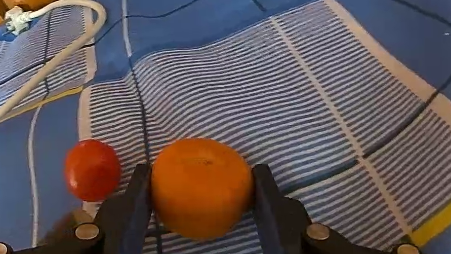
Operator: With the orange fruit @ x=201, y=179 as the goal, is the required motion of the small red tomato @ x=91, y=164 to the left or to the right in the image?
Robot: Right
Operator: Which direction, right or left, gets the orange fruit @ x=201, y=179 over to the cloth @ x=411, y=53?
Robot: Right
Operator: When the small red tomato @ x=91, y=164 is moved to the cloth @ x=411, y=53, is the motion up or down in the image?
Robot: Up
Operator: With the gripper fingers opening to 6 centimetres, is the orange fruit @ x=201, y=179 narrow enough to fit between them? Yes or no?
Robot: Yes
